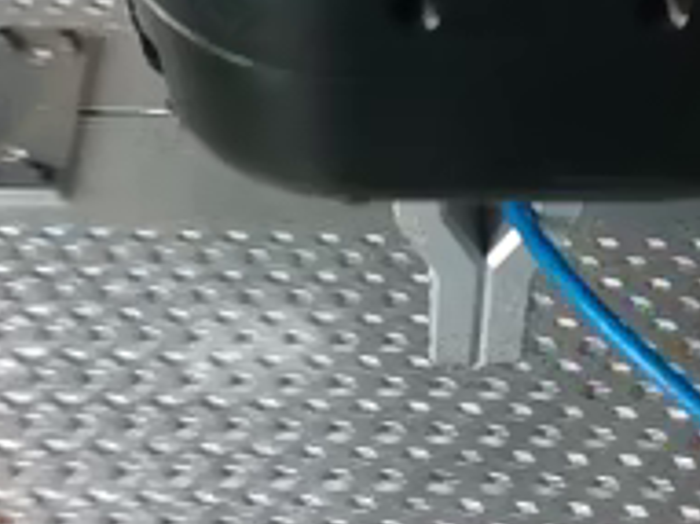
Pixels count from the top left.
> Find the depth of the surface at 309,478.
approx. 16.5 inches
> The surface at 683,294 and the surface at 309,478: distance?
approx. 6.7 inches
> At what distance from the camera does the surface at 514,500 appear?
approx. 16.1 inches
